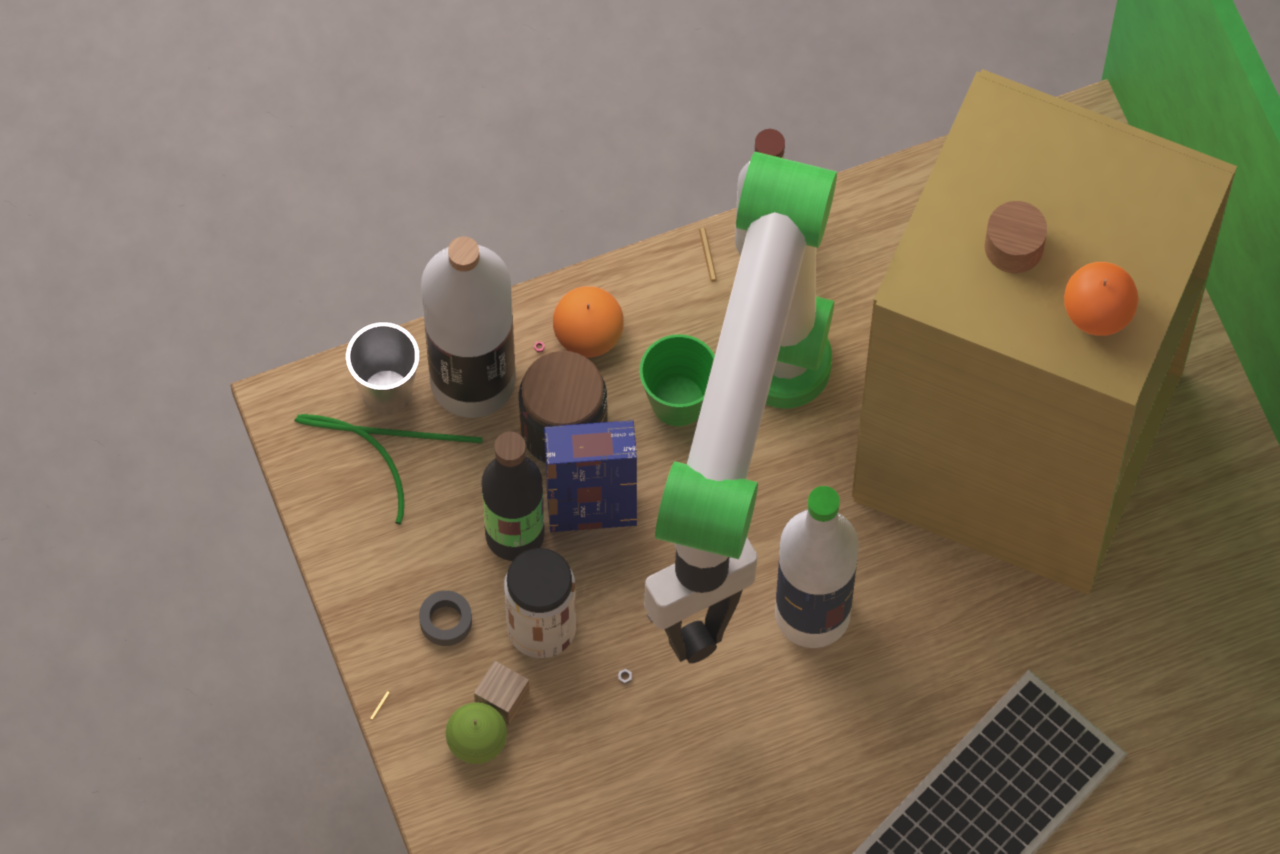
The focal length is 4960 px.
viewer distance to the cylinder at (697, 641): 4.8 m
spatial distance the spot at pixel (1120, 503) to the cup at (383, 366): 0.8 m
range to the spot at pixel (236, 321): 5.9 m
depth at the cup at (383, 366): 5.1 m
